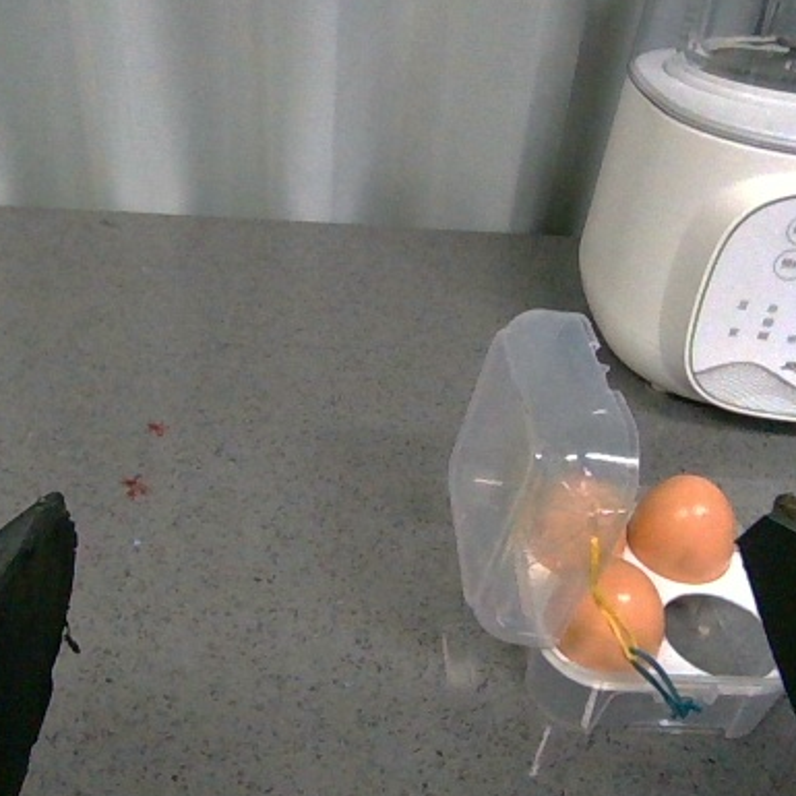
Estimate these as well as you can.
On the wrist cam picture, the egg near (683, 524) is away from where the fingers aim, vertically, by sixteen centimetres down.
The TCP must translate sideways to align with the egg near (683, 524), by thirteen centimetres to the right.
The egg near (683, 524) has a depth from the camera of thirty-three centimetres.
